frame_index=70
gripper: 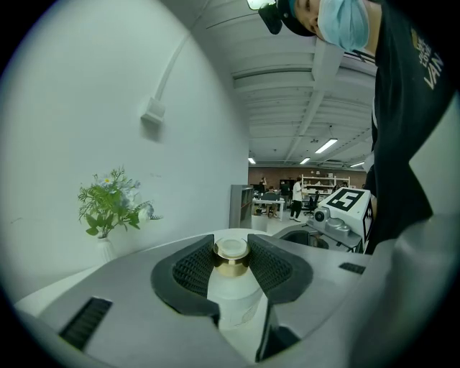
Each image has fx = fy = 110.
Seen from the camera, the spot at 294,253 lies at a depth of 0.2 feet.
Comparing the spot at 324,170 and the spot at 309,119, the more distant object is the spot at 324,170.
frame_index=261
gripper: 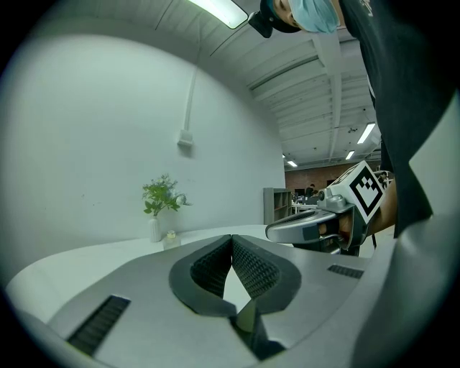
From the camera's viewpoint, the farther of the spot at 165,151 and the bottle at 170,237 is the spot at 165,151.
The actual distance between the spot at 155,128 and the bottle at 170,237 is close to 2.1 feet.
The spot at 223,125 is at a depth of 3.2 feet.
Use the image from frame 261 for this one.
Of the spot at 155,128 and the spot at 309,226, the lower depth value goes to the spot at 309,226.
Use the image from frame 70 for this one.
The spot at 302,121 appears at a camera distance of 8.2 feet.
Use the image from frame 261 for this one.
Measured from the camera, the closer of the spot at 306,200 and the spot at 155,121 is the spot at 155,121.
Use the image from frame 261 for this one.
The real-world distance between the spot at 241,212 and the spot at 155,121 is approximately 3.5 feet.
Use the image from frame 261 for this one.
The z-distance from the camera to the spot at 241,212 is 3.6 feet.
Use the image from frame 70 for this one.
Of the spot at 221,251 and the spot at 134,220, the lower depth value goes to the spot at 221,251.
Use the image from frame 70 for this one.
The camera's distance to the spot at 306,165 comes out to 16.4 feet.
